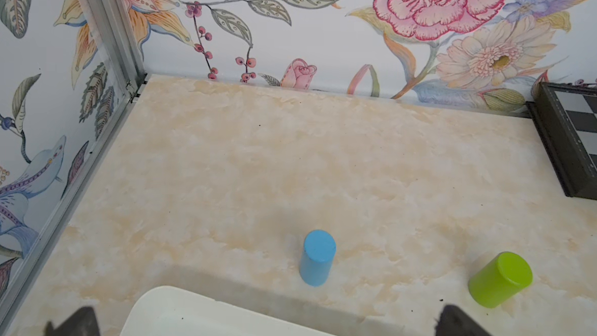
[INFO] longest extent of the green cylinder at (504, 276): 2.4 inches.
